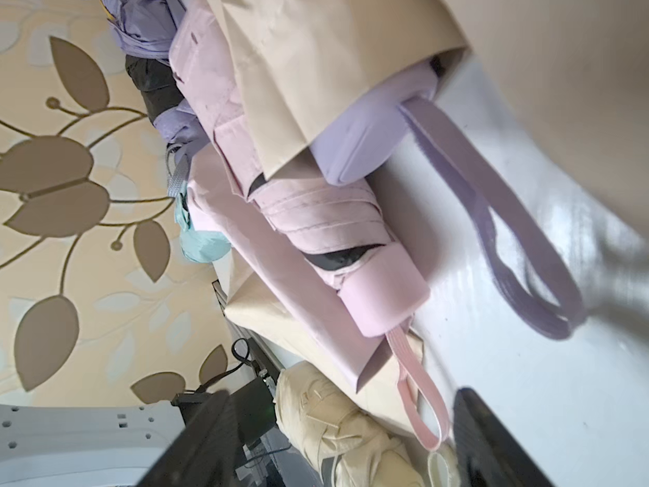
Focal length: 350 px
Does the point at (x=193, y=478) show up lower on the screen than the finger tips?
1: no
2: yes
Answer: 2: yes
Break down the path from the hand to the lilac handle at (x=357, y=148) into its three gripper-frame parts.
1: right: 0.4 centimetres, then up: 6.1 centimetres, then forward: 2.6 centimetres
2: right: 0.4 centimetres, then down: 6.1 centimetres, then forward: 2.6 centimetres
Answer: 1: right: 0.4 centimetres, then up: 6.1 centimetres, then forward: 2.6 centimetres
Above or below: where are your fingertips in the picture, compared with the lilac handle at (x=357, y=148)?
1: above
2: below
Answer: 2: below
